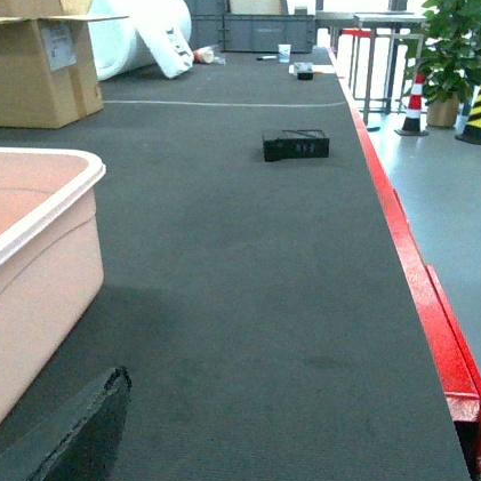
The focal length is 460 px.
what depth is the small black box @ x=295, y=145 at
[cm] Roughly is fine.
94 centimeters.
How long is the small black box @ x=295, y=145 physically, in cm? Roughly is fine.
14 centimeters.
